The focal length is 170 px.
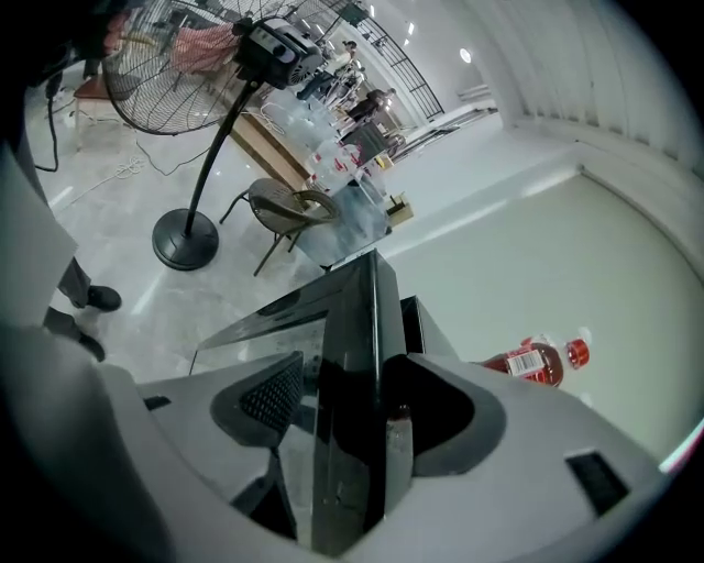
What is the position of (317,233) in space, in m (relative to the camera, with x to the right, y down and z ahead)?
(-0.338, -0.363, 1.392)

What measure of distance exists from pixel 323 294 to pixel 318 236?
4.474 feet

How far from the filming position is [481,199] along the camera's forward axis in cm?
99.1

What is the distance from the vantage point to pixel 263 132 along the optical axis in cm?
142.6

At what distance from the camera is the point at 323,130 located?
2.598m

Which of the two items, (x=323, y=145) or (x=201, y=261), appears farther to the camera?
(x=323, y=145)

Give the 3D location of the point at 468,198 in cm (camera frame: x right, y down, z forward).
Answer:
(80.9, -56.1, 101.4)

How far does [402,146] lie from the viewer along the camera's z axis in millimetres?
4616

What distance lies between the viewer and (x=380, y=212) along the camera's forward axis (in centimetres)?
120.4

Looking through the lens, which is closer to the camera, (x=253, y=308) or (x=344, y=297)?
(x=344, y=297)

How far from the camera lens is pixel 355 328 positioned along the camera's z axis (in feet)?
0.350

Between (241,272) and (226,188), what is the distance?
0.735m

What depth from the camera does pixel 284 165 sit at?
1620 mm

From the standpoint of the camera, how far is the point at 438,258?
3.748ft

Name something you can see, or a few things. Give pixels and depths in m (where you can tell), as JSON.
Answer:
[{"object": "red-capped bottle", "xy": [539, 362]}, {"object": "fridge door", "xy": [350, 353], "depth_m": 0.101}]

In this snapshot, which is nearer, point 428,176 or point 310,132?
point 428,176

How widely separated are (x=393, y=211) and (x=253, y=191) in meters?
1.107

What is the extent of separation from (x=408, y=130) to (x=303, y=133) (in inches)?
191.81
